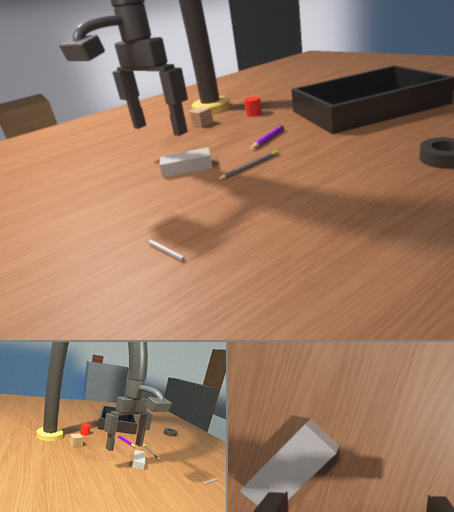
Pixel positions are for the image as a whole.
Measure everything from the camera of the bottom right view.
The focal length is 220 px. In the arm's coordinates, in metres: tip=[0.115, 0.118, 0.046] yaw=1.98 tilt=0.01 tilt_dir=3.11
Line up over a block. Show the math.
Block: at (293, 464)
Spot straight below the gripper: (359, 471)
Gap right in the image: about -0.054 m
Gap up in the image: about 0.015 m
Image right, in the arm's axes = (cos(yaw), sin(yaw)) = (cos(1.98), sin(1.98)) = (-0.398, 0.917)
Image up, in the arm's axes = (-sin(yaw), cos(yaw)) = (-0.917, -0.398)
Move = gap right * image right + gap up * image up = -0.054 * (-0.398, 0.917) + 0.015 * (-0.917, -0.398) = (0.008, -0.055) m
Goal = tip + move = (0.115, 0.118) + (0.008, -0.055) = (0.123, 0.063) m
Length of the move = sqrt(0.008^2 + (-0.055)^2) = 0.056 m
Lined up to begin with (within 0.02 m)? 0.056 >= 0.02, so no
